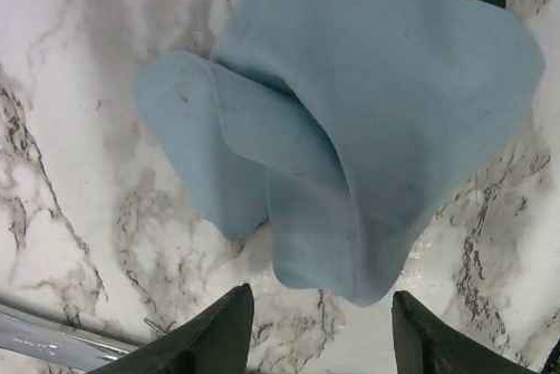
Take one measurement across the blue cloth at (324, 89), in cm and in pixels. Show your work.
Actual size ~ 7.4 cm
Edges: (232, 14), (451, 192)
Size in the image = sqrt((451 - 232)**2 + (192 - 14)**2) = 282 px
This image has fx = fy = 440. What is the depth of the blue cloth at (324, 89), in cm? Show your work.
Depth = focal length * actual size / size in the image = 440 * 7.4 / 282 = 11.5 cm
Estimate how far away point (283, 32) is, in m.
0.107
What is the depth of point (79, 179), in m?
0.141
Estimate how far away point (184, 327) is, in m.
0.109
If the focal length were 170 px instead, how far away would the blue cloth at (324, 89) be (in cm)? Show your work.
Depth = focal length * actual size / size in the image = 170 * 7.4 / 282 = 4.5 cm
